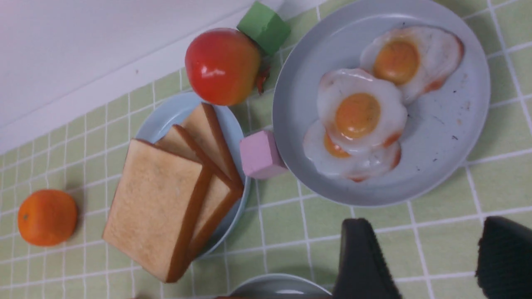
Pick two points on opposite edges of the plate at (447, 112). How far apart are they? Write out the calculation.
Real size ≈ 18.4 cm
Edges: (273, 103), (488, 103)
Size in pixels = 488 − 273 = 215 px
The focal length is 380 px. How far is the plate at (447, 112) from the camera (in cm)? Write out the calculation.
Distance from the camera = focal length × real size ÷ size in pixels = 380 × 18.4 ÷ 215 = 32.5 cm
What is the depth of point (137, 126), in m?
0.504
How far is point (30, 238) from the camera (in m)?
0.500
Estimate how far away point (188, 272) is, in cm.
41.5
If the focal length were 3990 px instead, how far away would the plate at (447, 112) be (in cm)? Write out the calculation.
Distance from the camera = focal length × real size ÷ size in pixels = 3990 × 18.4 ÷ 215 = 341.5 cm
